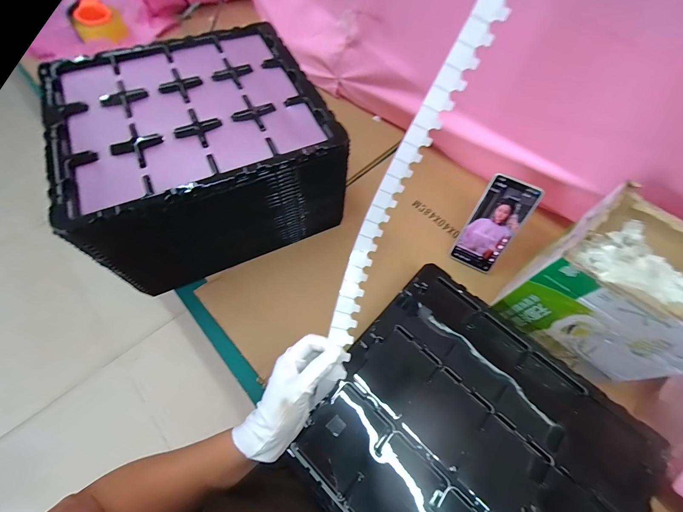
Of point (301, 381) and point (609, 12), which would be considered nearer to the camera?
point (301, 381)

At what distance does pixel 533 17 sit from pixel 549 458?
59.2cm

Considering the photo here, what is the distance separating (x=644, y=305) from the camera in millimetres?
322

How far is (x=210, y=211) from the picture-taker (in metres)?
0.416

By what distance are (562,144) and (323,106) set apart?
0.404 m

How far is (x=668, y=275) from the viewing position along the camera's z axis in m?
0.384

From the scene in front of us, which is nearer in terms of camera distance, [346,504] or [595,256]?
[346,504]

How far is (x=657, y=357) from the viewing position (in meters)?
0.351

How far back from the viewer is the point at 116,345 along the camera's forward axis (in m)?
1.268

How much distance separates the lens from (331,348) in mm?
356

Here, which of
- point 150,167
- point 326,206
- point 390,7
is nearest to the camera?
point 150,167

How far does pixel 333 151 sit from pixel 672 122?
1.614ft

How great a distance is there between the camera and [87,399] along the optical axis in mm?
1108

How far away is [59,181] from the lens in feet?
1.170

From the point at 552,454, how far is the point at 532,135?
1.580 feet

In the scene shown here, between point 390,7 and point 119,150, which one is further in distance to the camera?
point 390,7

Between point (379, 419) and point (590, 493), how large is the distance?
25.9 cm

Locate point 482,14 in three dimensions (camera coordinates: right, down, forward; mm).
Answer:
(124, -212, 269)

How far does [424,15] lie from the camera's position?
0.596 m

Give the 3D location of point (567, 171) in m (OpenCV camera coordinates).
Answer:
(0.390, -0.146, 0.528)

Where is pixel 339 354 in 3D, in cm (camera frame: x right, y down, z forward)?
(-0.3, 11.2, 34.9)

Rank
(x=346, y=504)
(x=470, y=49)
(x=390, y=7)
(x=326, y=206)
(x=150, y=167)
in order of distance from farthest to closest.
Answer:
1. (x=390, y=7)
2. (x=326, y=206)
3. (x=150, y=167)
4. (x=346, y=504)
5. (x=470, y=49)

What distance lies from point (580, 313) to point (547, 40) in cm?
39.4
